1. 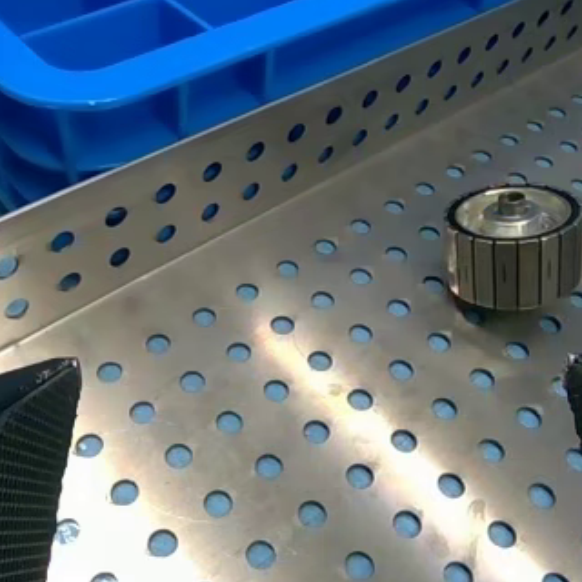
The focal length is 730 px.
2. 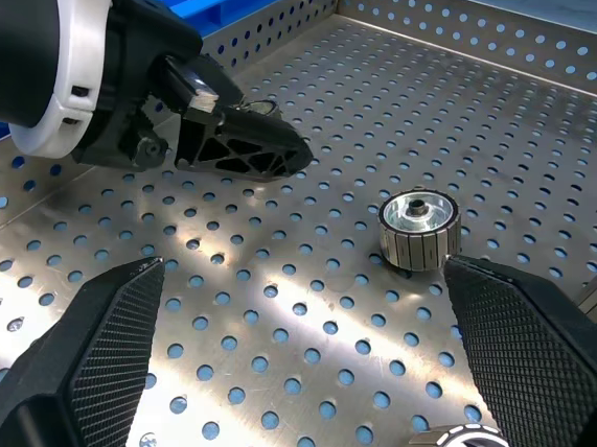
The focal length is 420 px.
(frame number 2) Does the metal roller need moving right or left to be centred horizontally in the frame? left
